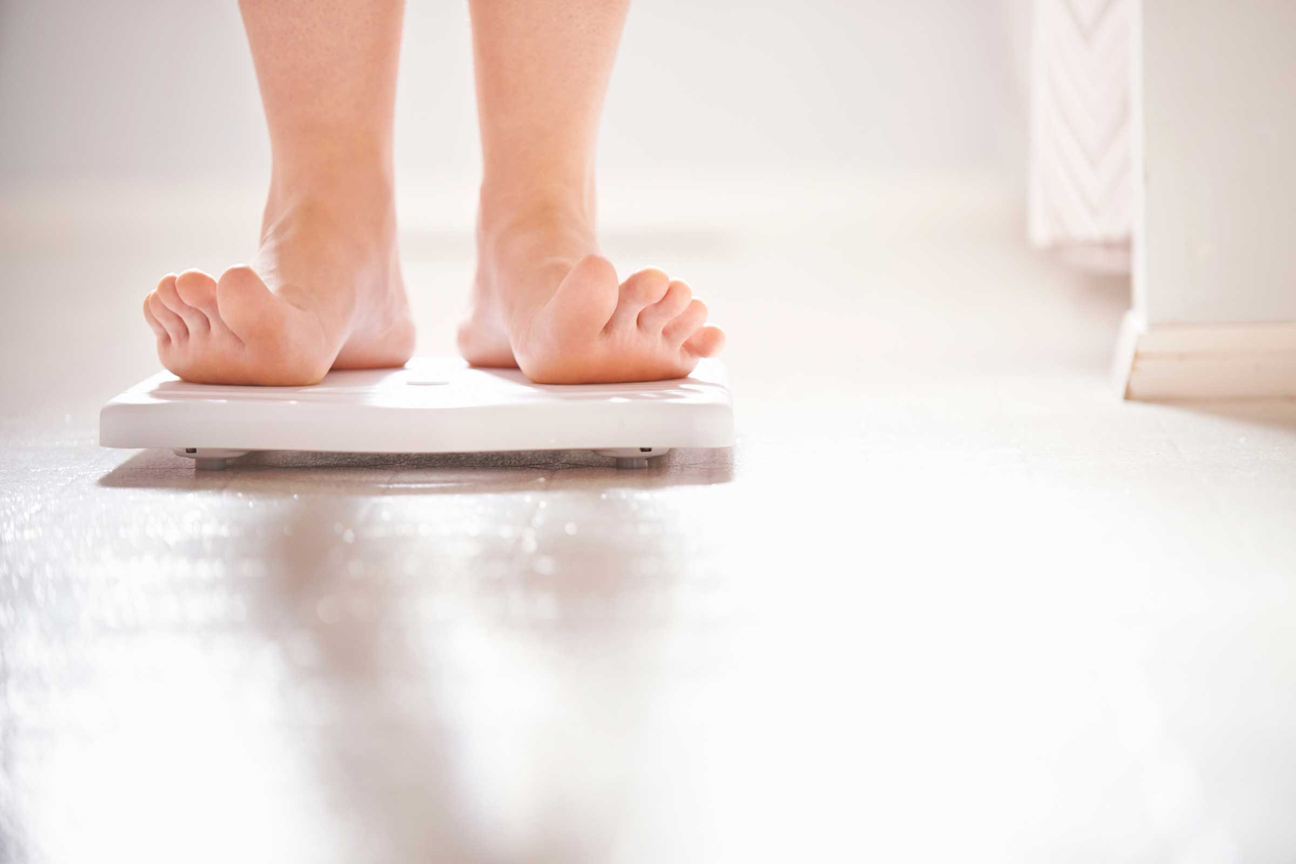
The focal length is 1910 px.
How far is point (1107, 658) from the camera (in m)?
0.676
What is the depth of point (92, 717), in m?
0.642
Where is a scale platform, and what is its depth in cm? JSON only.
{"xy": [425, 414], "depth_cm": 90.3}
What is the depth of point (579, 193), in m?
1.054
